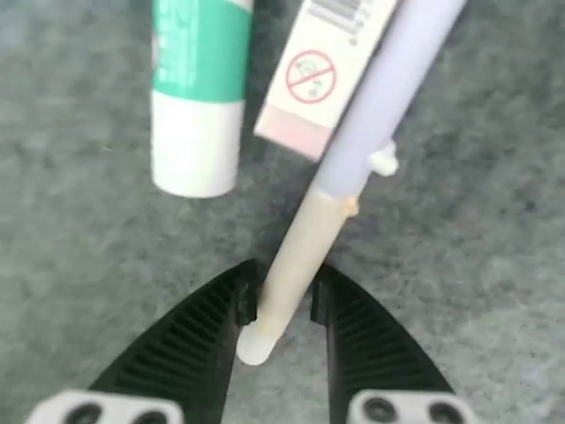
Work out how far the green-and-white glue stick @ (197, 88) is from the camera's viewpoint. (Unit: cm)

approximately 8.2 cm

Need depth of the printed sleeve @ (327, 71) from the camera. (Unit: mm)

approximately 81 mm

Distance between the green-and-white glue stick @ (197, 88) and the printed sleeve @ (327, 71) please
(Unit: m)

approximately 0.027 m

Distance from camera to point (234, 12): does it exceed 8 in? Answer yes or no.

no

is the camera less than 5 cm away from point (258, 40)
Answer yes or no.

no

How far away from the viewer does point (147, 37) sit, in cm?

approximately 9.5 cm

